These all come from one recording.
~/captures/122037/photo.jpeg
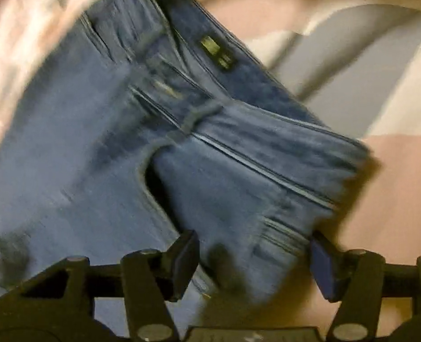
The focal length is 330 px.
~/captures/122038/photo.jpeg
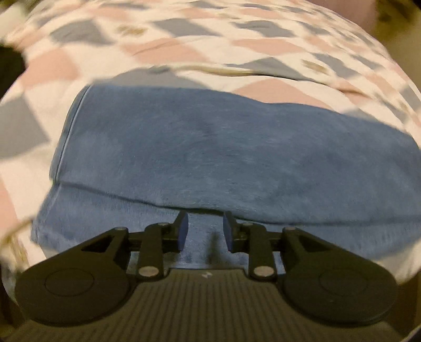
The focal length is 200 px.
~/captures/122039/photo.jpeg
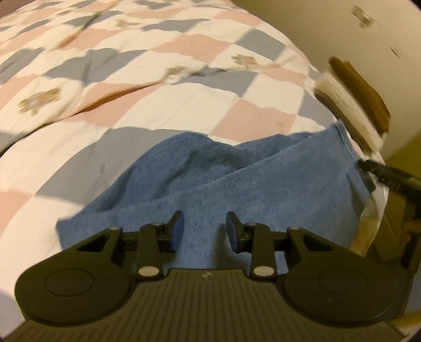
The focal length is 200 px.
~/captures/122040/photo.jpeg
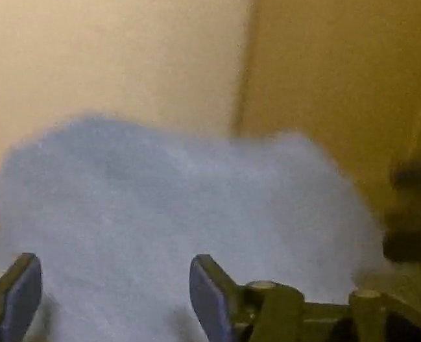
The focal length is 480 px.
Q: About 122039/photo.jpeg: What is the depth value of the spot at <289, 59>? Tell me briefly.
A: About 54.8 cm from the camera.
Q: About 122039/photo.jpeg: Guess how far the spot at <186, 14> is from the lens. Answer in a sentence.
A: I'd say 49.6 cm.
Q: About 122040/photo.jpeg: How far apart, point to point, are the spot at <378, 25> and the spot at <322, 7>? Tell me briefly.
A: roughly 19.1 cm
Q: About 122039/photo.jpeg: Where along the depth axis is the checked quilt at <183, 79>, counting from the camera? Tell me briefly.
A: 33.8 cm.
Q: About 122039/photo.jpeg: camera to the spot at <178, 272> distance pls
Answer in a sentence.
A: The depth is 6.3 cm.
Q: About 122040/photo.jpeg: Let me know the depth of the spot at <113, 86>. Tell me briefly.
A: Depth: 121.9 cm.
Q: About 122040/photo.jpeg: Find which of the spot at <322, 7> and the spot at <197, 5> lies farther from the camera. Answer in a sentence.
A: That's the spot at <197, 5>.
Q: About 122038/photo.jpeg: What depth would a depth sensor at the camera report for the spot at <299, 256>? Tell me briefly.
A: Approximately 6.6 cm.
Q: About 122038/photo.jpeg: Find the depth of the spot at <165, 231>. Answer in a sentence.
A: It's roughly 10.1 cm from the lens.
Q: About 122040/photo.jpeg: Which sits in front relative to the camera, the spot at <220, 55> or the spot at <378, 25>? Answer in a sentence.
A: The spot at <378, 25> is in front.
